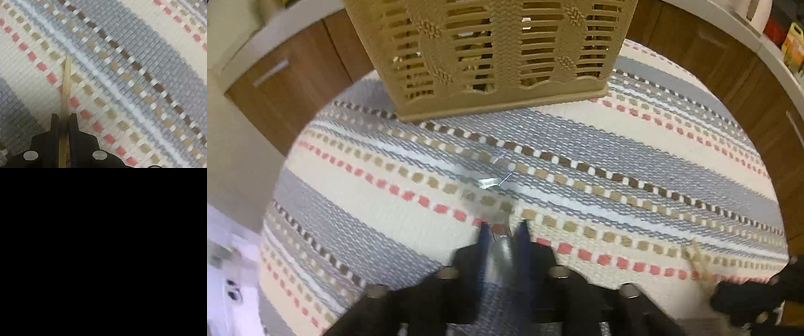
Q: Estimate how far from the lens the point at <71, 46> is. Use m.
A: 0.149 metres.
Q: The thin wooden stick at pixel <66, 79> to the point at <42, 92>, how far in m?
A: 0.022 metres.
Q: How far back from the lens is the thin wooden stick at pixel <66, 79> in m?
A: 0.140 metres.
Q: How far from the camera would you say the point at <42, 92> is in m?
A: 0.138 metres.
